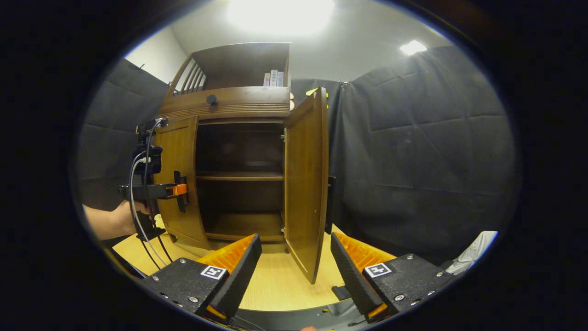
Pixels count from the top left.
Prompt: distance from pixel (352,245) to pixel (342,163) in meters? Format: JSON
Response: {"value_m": 1.022}

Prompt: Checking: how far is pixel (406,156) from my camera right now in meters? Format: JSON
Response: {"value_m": 0.571}

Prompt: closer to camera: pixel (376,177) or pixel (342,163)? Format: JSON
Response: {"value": "pixel (376,177)"}

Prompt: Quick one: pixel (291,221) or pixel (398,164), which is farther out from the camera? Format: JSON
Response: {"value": "pixel (398,164)"}

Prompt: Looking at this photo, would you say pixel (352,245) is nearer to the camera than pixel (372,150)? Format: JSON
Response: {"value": true}

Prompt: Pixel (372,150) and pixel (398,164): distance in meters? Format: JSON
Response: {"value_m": 0.212}

